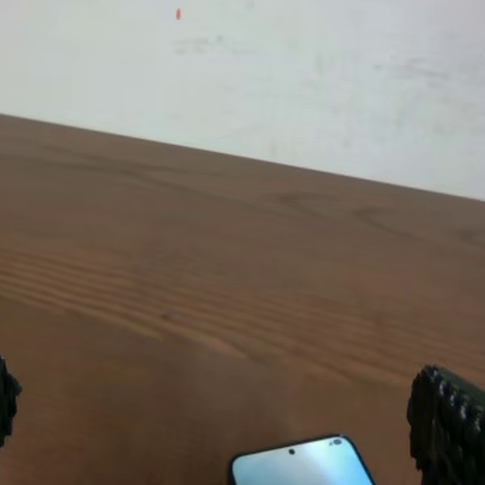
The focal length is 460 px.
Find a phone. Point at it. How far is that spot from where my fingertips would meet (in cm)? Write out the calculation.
Where the fingertips would meet: pixel (207, 393), depth ~ 9.5 cm
Phone: pixel (319, 461), depth ~ 24.9 cm
Ahead = object depth - fingertip depth = 24.9 - 9.5 = 15.4 cm
Right of the fingertips ~ 5.9 cm
Down from the fingertips ~ 9.2 cm
Straight-line distance = sqrt(ahead**2 + right**2 + down**2) = sqrt(15.4**2 + 5.9**2 + 9.2**2) = 18.9 cm
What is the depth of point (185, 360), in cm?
31.3
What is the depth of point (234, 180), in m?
0.555
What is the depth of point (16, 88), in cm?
64.2
